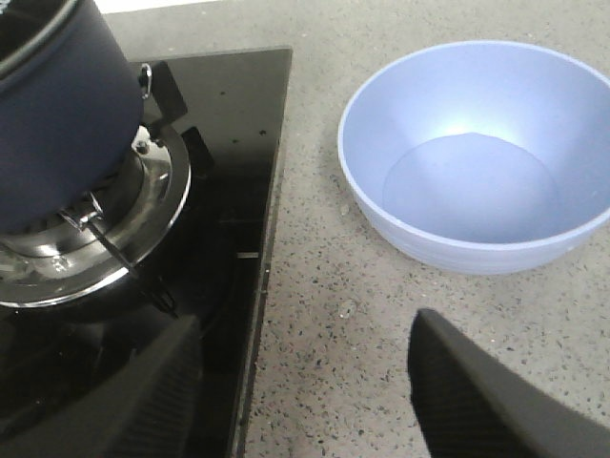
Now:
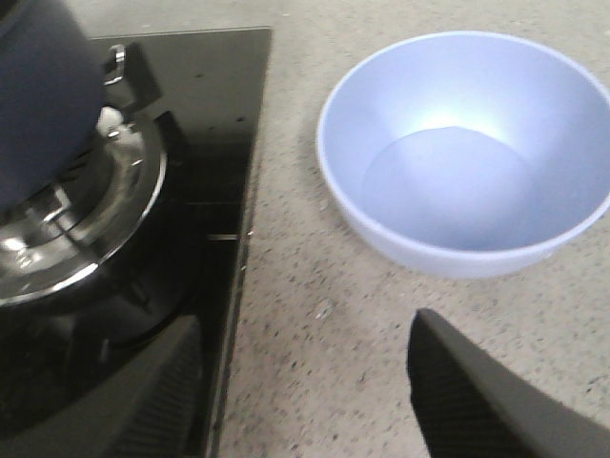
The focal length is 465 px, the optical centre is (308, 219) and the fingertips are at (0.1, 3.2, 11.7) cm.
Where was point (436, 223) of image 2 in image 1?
[456, 221]
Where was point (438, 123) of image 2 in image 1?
[456, 130]
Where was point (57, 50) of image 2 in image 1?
[97, 65]
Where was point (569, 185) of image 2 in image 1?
[588, 184]
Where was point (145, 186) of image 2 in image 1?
[172, 196]
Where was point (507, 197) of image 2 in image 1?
[526, 197]
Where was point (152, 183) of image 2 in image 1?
[179, 193]
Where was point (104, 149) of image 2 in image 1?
[134, 161]
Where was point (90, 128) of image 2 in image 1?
[128, 138]
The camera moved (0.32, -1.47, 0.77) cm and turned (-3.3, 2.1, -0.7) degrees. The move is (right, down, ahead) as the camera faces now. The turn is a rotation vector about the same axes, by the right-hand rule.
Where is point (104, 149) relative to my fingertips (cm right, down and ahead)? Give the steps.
In image 1: (134, 161)
Lens distortion: small
Corrected for the turn = (134, 161) rotated by (3.3, -2.1, 0.7) degrees = (113, 130)
Shift in y = 130 - 149 = -19 px
Pixels from centre = 130 - 219 = -89 px
Depth = (focal length * move down - pixels from centre * move ahead) / shift = (465 * (-1.47) - (-89) * 0.77) / (-19) = (-683.55 - (-68.53)) / (-19) = -615.02 / (-19) = 32.4 cm
Right of the camera = (x - centre x) * depth / focal length = (104 - 308) * 32.4 / 465 = -14.2 cm
Down from the camera = (y - centre y) * depth / focal length = (149 - 219) * 32.4 / 465 = -4.9 cm
Offset = (right, down, depth) - fingertips = (-14.2, -4.9, 32.4) - (0.1, 3.2, 11.7) = (-14.3, -8.1, 20.7) cm
Between the fingers? no
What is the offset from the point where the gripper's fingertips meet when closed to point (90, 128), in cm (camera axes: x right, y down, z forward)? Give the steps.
In image 1: (128, 138)
Lens distortion: small
Corrected for the turn = (128, 138) rotated by (3.3, -2.1, 0.7) degrees = (107, 106)
Shift in y = 106 - 128 = -22 px
Pixels from centre = 106 - 219 = -113 px
Depth = (focal length * move down - pixels from centre * move ahead) / shift = (465 * (-1.47) - (-113) * 0.77) / (-22) = (-683.55 - (-87.01)) / (-22) = -596.54 / (-22) = 27.1 cm
Right of the camera = (x - centre x) * depth / focal length = (90 - 308) * 27.1 / 465 = -12.7 cm
Down from the camera = (y - centre y) * depth / focal length = (128 - 219) * 27.1 / 465 = -5.3 cm
Offset = (right, down, depth) - fingertips = (-12.7, -5.3, 27.1) - (0.1, 3.2, 11.7) = (-12.8, -8.5, 15.4) cm
Between the fingers? no
